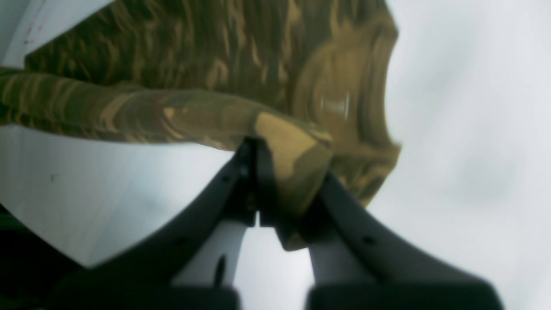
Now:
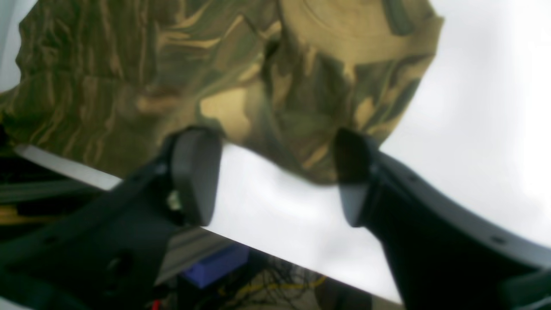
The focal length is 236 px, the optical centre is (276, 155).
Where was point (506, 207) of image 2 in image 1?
out of view
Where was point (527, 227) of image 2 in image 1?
out of view
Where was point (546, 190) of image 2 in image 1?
out of view
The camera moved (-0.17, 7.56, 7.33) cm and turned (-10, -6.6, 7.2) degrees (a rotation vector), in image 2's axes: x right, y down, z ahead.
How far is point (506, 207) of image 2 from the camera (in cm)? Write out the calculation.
In image 1: out of view, so can't triangulate
Depth by eye ≈ 13.4 cm
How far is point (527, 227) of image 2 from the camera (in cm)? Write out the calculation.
In image 1: out of view, so can't triangulate
Depth by eye ≈ 13.0 cm
